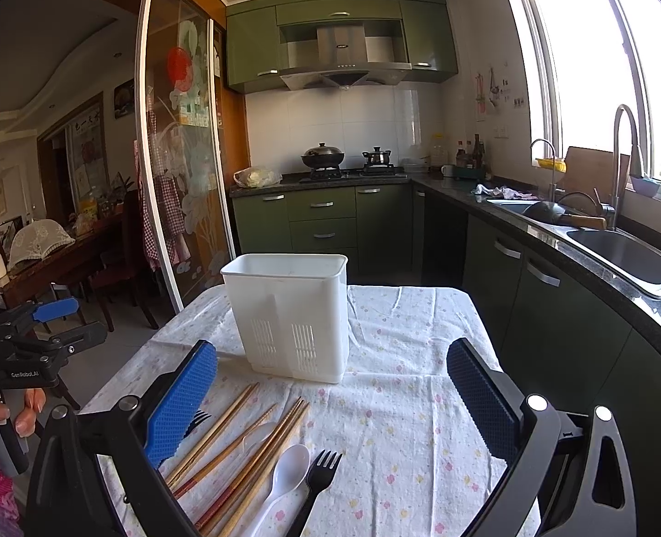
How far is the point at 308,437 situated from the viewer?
271mm

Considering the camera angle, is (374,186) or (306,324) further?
(374,186)

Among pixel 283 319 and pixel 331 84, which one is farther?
pixel 331 84

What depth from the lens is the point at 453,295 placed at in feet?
1.730

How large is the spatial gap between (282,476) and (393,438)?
12.4cm

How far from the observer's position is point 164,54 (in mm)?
940

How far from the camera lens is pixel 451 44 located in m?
1.508

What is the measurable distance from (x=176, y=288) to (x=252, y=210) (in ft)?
2.932

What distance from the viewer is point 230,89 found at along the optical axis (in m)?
1.819

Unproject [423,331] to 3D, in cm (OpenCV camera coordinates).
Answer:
(15.0, 10.1, 43.3)

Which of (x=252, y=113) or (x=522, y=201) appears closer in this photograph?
(x=522, y=201)

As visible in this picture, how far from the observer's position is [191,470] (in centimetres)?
22.0

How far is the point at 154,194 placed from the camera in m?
1.023

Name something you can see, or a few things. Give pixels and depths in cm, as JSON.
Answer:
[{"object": "black fork", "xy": [314, 482], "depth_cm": 21.1}, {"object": "white spoon", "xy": [285, 476], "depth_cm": 22.1}]

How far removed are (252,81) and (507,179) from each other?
1912 millimetres

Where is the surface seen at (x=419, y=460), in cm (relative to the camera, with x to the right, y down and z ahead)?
(9.0, 19.5, 22.9)

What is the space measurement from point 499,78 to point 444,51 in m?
0.590

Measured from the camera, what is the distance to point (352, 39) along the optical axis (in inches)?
63.43
